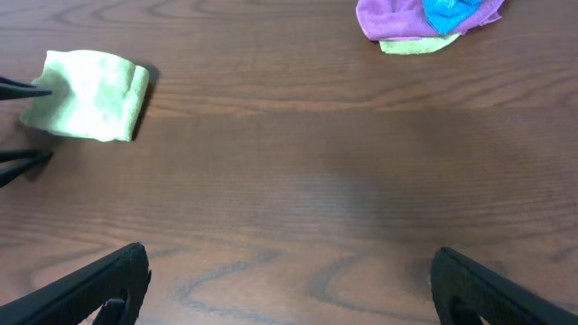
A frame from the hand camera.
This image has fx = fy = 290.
Which side of the fingers is the blue cloth at (x=448, y=13) on, and how far over?
right: 198 millimetres
How far left or right should I steer the arm to line up with the purple cloth at (x=392, y=19)?
right: 139 millimetres
How far to go forward till I'm level with the blue cloth at (x=448, y=13)?
333 millimetres
